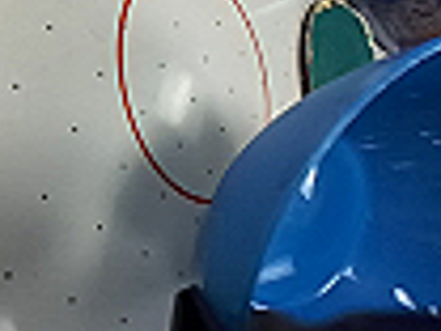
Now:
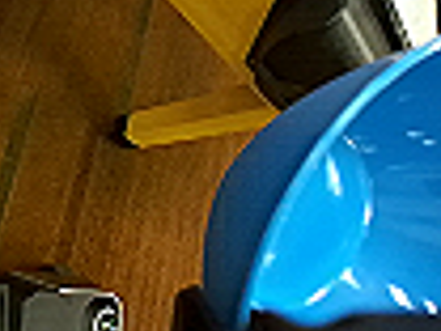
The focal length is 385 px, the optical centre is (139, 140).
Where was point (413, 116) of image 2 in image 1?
moved
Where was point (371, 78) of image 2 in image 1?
on the gripper
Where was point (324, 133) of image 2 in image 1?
on the gripper
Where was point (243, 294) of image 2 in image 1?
on the gripper
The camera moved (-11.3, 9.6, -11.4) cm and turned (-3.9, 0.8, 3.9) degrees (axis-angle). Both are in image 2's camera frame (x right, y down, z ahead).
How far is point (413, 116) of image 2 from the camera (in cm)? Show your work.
Same point in image 1: it moved, so can't triangulate
Depth by eye ≈ 15.9 cm
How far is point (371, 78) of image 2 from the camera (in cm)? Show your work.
Same point in image 1: it moves with the camera, so can't triangulate
Depth by eye ≈ 11.1 cm
